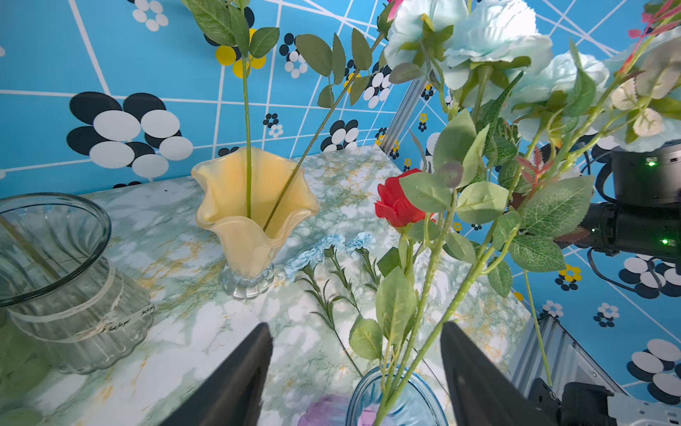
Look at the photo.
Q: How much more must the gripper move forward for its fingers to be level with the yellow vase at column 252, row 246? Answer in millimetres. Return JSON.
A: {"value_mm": 172}
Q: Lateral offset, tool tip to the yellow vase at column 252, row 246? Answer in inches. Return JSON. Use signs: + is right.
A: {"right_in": -4.8}
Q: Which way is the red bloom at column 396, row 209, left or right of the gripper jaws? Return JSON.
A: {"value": "right"}
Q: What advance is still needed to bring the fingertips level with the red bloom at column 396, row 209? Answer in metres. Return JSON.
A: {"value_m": 0.155}
